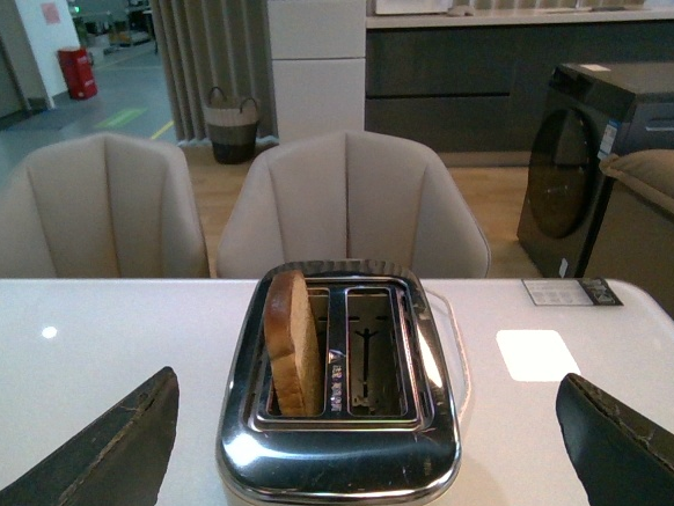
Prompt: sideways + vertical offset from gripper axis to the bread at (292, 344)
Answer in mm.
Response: You'd move 33mm to the left and 120mm down.

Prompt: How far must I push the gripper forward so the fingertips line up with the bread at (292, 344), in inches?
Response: It's 6.7in.

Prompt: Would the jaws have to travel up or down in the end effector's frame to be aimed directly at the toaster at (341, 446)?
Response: It's down.

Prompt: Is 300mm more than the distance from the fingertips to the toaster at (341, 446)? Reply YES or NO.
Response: YES

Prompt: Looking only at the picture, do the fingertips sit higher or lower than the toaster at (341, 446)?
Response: In the picture, the fingertips appear higher than the toaster at (341, 446).

